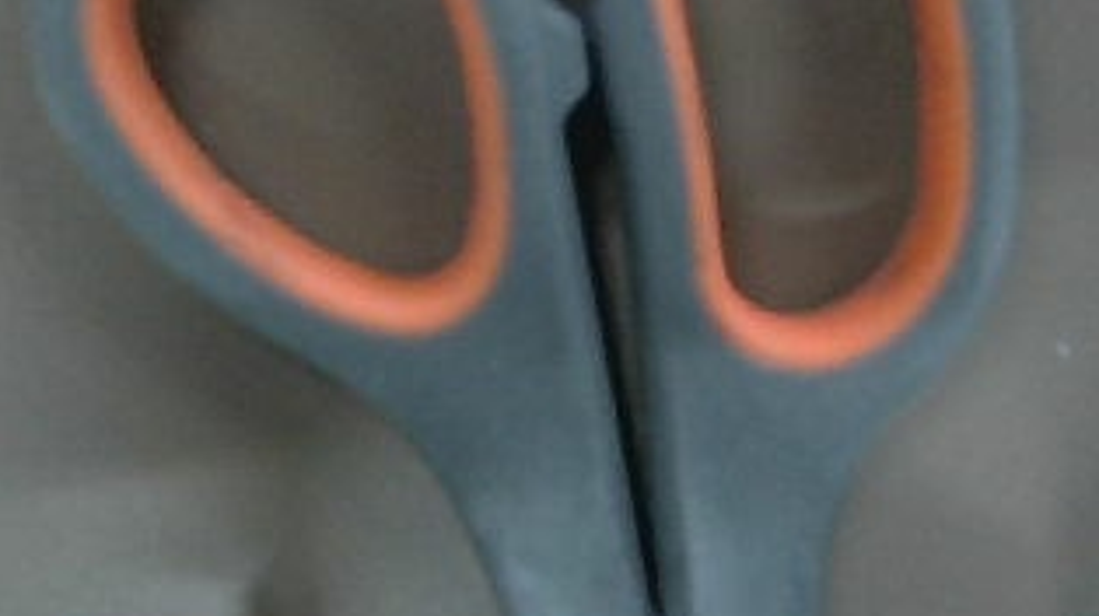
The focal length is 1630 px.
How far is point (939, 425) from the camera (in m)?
0.15
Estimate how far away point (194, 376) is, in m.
0.14
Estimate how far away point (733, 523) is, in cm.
14.3
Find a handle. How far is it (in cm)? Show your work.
Location: (768, 404)
Edges: (625, 171), (1014, 102)
Span in the image = sqrt((1014 - 625)^2 + (171 - 102)^2) = 395 px
Real span ≈ 3.5 cm
Distance from the camera = focal length * real span / span in the image = 1630 * 3.5 / 395 = 14.4 cm
